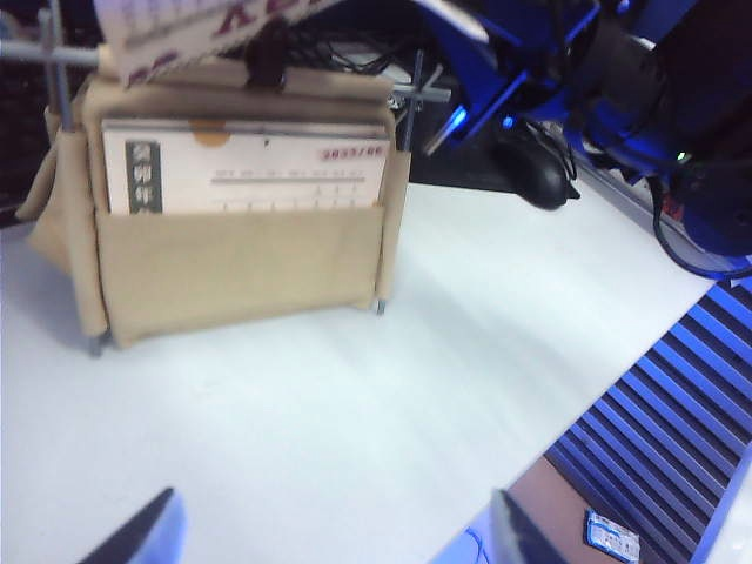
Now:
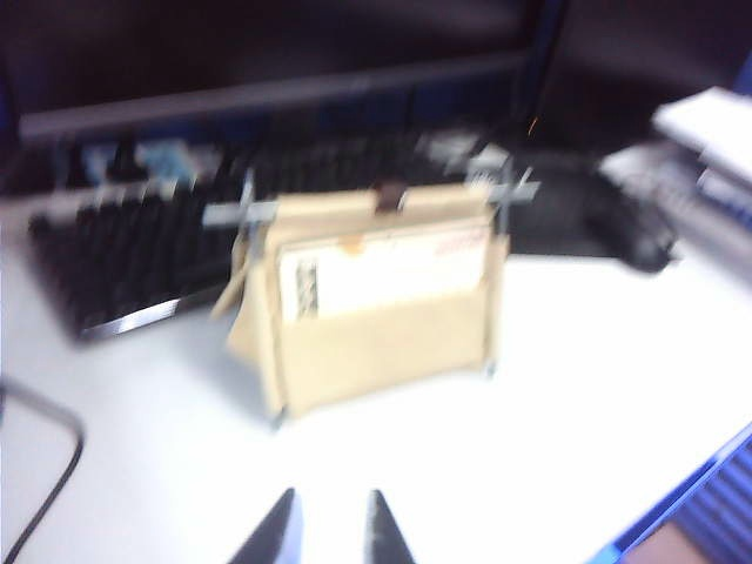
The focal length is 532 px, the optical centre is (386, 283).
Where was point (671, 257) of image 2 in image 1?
[569, 197]
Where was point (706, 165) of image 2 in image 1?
hidden
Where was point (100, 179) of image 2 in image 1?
out of view
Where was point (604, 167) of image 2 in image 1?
hidden
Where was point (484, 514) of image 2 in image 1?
[378, 463]
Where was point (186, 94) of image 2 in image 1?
out of view
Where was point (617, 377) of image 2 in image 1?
[517, 314]
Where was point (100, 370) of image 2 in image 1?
out of view
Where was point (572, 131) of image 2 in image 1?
hidden
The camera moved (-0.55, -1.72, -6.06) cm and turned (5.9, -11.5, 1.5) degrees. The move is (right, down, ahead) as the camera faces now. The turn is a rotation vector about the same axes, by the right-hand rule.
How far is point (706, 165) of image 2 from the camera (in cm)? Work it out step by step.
Match in image 1: hidden, so can't triangulate
Depth by eye: about 67.2 cm
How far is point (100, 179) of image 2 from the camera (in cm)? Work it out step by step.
Match in image 1: out of view, so can't triangulate
Depth by eye: about 50.9 cm
